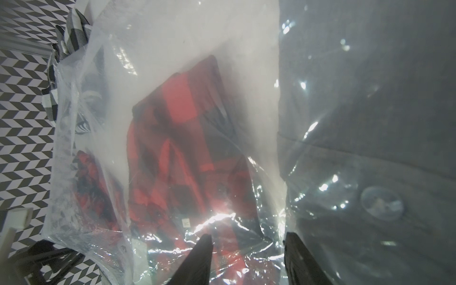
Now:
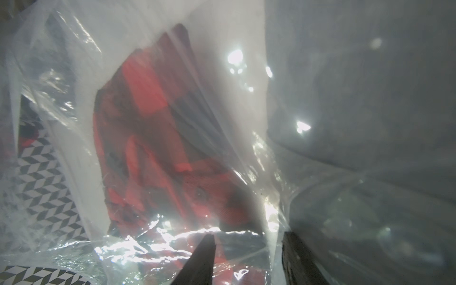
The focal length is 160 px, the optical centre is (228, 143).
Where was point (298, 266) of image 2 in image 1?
on the gripper
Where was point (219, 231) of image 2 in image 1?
[231, 222]
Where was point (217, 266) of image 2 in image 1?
[230, 255]
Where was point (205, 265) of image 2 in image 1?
on the gripper
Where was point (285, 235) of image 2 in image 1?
on the gripper
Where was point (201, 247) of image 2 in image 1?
on the gripper
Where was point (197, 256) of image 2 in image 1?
on the gripper
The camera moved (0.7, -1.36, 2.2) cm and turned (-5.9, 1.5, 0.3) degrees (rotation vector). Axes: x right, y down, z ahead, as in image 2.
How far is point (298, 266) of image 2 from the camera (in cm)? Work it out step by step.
Match in image 1: it moves with the camera, so can't triangulate
Estimated depth ≈ 6.5 cm
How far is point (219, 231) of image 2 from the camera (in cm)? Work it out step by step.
Match in image 1: (231, 222)
Lens distortion: small, but non-square pixels can throw off triangulation
Estimated depth ≈ 12.5 cm
